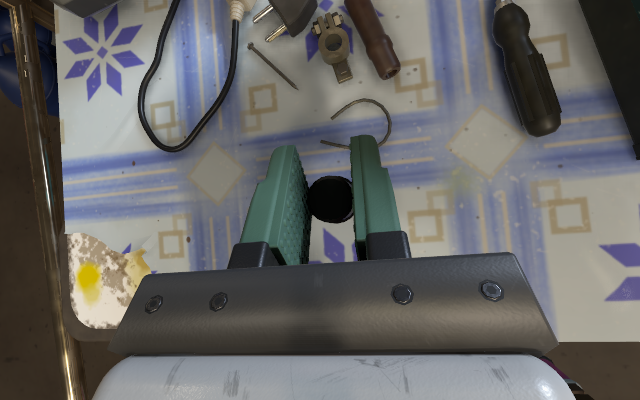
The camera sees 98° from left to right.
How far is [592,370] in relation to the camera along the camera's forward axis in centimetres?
79.7

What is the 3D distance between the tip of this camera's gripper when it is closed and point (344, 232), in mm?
90

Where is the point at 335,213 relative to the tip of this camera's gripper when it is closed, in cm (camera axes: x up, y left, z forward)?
(-1.9, -0.2, -1.0)

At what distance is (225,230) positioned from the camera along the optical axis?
22.8 centimetres

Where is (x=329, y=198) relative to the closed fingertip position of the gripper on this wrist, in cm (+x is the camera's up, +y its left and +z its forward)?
(-1.2, 0.0, -1.0)

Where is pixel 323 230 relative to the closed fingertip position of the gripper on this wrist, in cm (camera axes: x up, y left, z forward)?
(-3.6, 0.2, 8.4)

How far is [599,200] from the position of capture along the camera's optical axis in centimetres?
18.3

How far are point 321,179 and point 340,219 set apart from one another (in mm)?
19

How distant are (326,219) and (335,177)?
0.062 feet

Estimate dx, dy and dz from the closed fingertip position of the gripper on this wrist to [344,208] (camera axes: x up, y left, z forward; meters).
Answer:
(-0.017, -0.006, -0.011)

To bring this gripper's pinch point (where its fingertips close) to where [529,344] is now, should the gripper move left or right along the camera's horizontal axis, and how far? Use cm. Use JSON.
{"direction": "right", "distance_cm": 3.3}

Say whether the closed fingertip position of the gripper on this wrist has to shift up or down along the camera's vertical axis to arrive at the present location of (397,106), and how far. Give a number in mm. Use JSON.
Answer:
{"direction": "up", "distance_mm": 57}

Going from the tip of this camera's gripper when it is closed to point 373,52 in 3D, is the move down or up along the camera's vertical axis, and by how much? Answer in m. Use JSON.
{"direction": "up", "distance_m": 0.091}

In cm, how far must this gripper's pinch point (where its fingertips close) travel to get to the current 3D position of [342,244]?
9.4

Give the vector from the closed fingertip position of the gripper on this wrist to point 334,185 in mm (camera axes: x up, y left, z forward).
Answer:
(-7, -2, -10)

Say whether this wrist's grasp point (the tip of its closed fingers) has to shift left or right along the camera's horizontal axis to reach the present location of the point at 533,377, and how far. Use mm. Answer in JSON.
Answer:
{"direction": "right", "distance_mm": 31}

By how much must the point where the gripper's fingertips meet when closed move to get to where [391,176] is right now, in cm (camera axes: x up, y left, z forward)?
(0.5, -4.9, 7.6)

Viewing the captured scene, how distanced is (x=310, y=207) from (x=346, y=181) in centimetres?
2.1

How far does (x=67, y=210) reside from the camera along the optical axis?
10.07 inches

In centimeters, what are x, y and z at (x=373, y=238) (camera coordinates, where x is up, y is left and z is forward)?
(-1.1, -1.5, 7.7)
